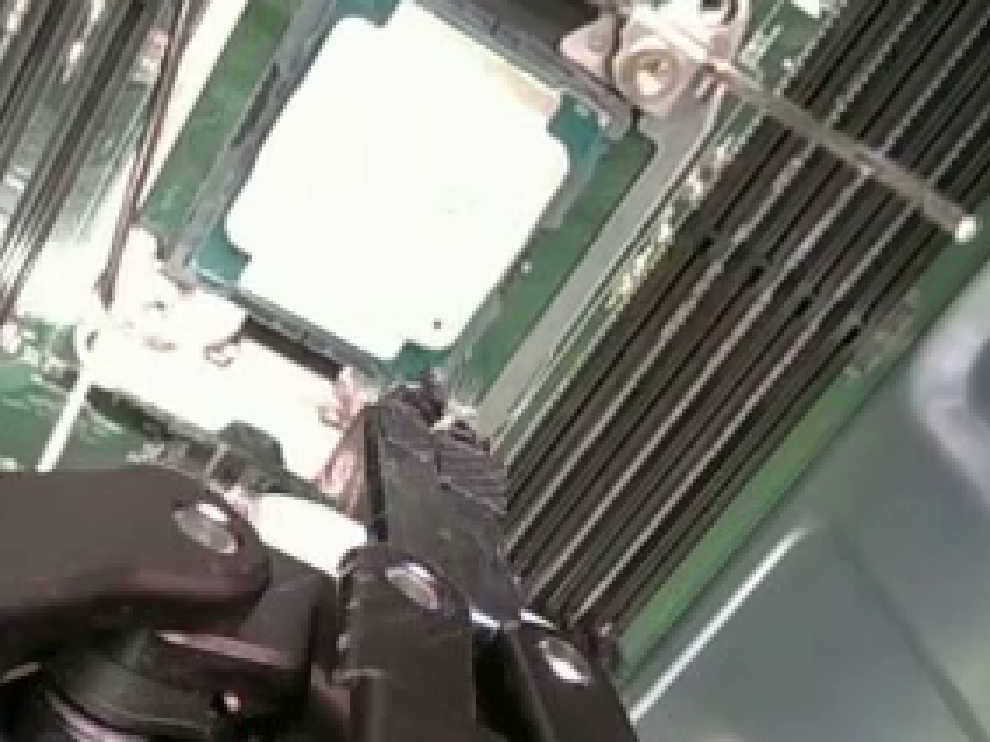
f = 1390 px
Q: Where in the image can you see the cpu? Don't guess: give 'NOT_FOUND' if it isn't shown.
A: <397, 173>
